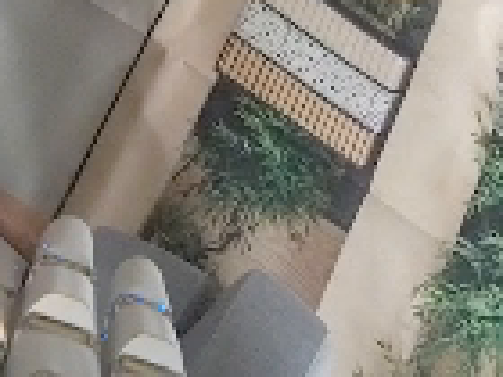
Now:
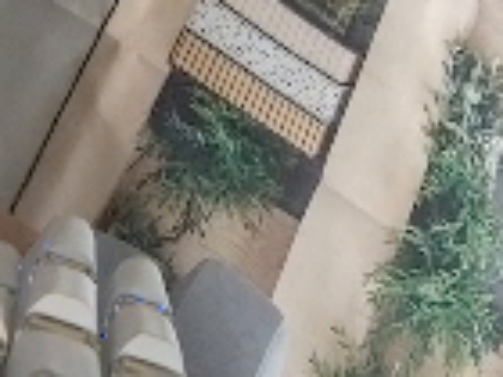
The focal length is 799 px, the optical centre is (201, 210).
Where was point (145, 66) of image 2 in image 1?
[191, 73]
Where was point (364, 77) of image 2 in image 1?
[415, 84]
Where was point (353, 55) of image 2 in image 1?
[404, 61]
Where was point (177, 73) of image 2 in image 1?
[224, 80]
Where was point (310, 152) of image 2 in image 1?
[358, 162]
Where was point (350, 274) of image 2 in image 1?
[398, 287]
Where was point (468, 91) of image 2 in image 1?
out of view
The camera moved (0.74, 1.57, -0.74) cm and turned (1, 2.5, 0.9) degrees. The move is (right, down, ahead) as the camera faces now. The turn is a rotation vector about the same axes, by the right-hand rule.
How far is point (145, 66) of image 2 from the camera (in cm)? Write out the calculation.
In image 1: (191, 73)
Lens distortion: small, but non-square pixels can throw off triangulation
Depth: about 55.9 cm
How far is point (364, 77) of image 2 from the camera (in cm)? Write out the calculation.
In image 1: (415, 84)
Lens distortion: small, but non-square pixels can throw off triangulation
Depth: about 62.7 cm
